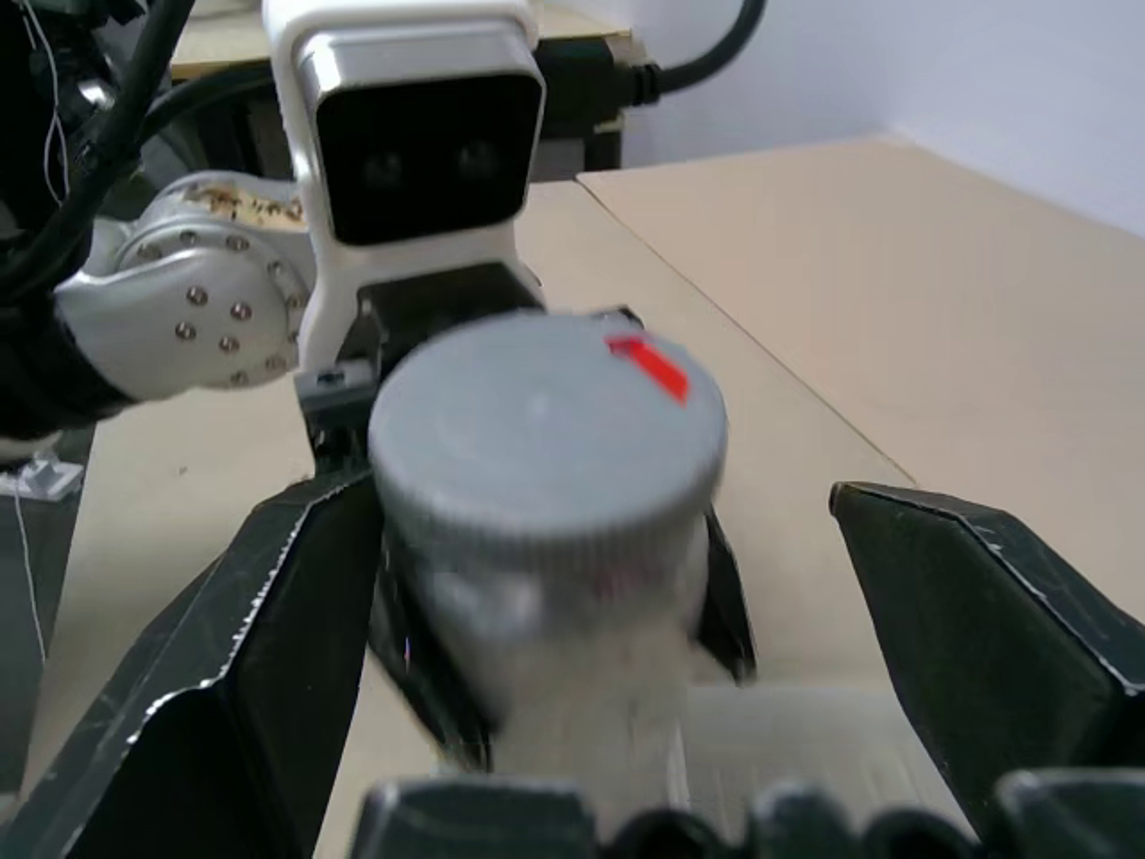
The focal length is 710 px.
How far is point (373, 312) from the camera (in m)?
0.15
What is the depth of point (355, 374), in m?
0.15
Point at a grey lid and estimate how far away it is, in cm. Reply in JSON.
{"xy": [526, 446], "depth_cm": 8.8}
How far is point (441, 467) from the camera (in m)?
0.09
